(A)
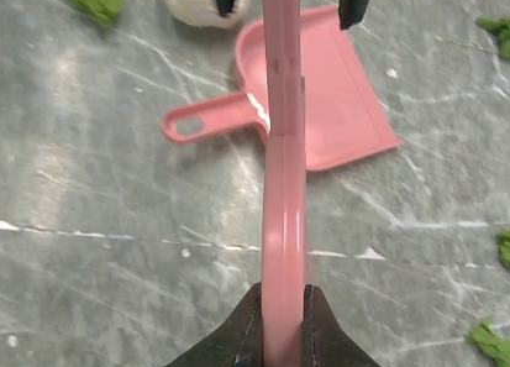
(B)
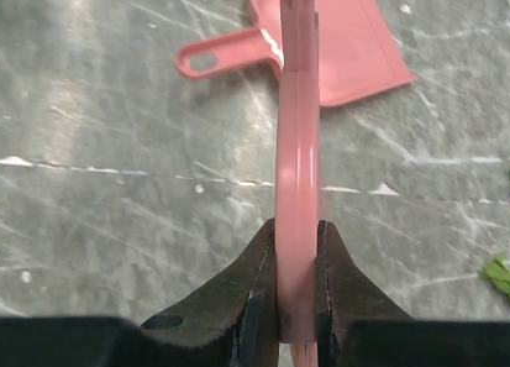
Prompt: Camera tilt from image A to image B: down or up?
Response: down

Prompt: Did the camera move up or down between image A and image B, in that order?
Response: down

